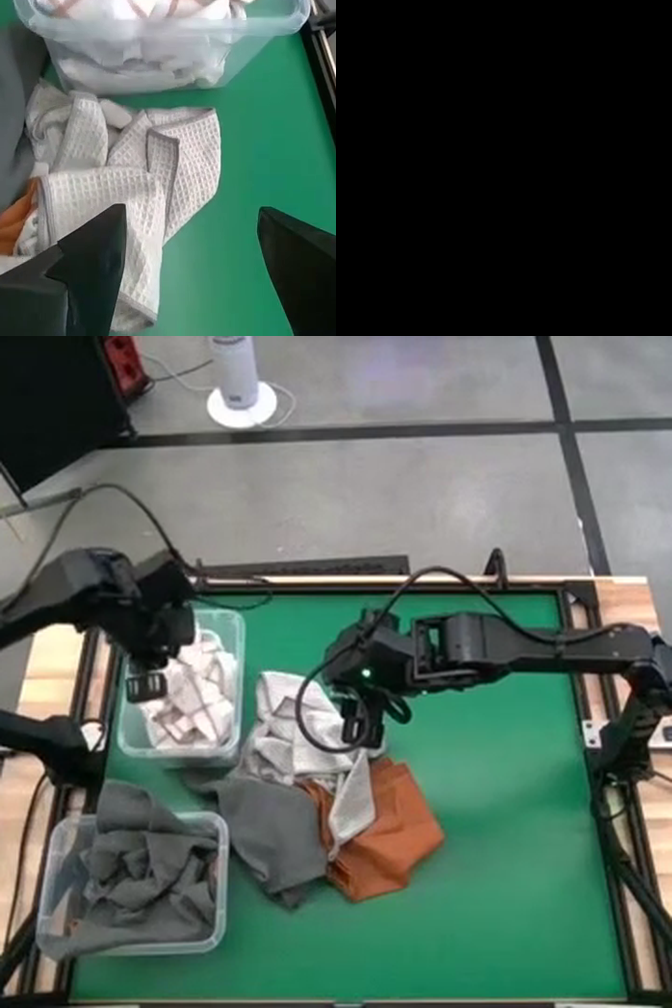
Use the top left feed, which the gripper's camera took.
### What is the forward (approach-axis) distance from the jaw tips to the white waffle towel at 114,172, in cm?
19.7 cm

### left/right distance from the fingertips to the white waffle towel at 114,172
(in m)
0.063 m left

